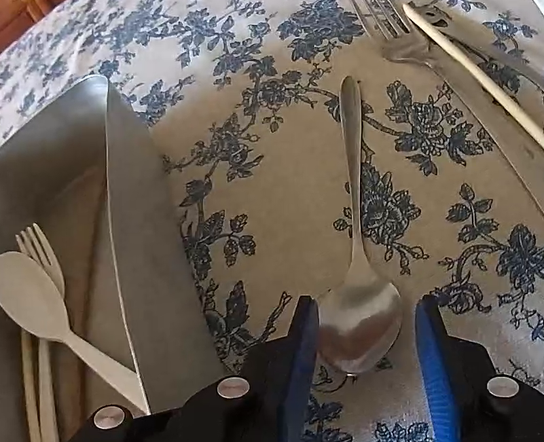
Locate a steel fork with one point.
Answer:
[470, 96]

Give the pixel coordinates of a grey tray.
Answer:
(144, 218)

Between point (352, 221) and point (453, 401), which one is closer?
point (453, 401)

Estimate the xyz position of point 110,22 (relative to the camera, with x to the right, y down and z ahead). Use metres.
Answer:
(-0.180, -0.200, 0.382)

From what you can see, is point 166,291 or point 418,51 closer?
point 166,291

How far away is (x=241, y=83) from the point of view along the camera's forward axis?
0.228 m

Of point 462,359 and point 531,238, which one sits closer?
point 462,359

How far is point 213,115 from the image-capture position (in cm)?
22.4

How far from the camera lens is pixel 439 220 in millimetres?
144

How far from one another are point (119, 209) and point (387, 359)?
101 mm

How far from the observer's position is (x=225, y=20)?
0.282 metres

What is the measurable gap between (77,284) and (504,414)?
198 millimetres

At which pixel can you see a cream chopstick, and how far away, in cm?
[531, 130], 14.2 cm

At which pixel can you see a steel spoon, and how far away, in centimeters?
(358,218), 15.7 centimeters

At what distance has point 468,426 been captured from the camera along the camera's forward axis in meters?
0.065

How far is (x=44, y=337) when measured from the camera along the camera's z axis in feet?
0.572

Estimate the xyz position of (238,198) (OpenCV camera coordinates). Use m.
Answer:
(-0.015, -0.010, 0.186)

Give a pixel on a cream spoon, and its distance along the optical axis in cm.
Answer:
(49,314), 18.2 cm

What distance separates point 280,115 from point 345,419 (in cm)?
14.3

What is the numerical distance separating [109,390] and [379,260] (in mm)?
128

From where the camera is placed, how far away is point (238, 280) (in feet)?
0.541

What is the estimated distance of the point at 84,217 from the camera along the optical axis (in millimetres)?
222
